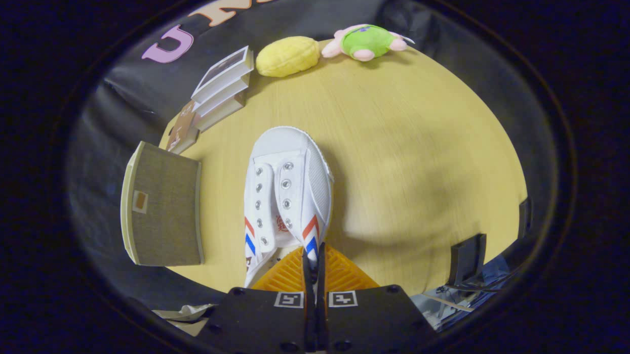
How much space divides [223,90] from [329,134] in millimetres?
299

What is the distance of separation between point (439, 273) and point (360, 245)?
0.14 m

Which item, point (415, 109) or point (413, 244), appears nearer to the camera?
point (413, 244)

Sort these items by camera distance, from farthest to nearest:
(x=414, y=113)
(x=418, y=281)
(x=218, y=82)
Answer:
(x=218, y=82), (x=414, y=113), (x=418, y=281)

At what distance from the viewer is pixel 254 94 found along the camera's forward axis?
364 mm

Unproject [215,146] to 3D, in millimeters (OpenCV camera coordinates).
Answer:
(-246, -91, 357)

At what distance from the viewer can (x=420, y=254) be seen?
6.58 inches

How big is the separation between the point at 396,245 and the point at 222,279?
347mm

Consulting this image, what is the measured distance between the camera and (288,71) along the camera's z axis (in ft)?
1.02

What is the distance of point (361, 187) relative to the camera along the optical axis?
0.727 ft

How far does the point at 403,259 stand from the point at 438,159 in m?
0.17

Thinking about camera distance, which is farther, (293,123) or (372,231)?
(293,123)

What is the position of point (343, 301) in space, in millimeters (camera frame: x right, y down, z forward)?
(14, 67, 56)

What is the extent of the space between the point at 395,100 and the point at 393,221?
23.8 cm

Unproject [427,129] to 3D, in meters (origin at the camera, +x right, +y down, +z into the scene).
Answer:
(0.182, -0.092, 0.214)

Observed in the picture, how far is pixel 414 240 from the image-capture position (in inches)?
6.93

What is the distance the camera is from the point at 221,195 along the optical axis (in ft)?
1.00

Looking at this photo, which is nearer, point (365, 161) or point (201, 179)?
point (365, 161)

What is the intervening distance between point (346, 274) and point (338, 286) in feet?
0.05

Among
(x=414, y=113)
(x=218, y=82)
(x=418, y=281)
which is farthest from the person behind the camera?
(x=218, y=82)

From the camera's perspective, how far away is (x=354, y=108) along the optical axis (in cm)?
26.7

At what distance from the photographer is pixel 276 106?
326 mm

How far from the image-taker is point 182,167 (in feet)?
0.96
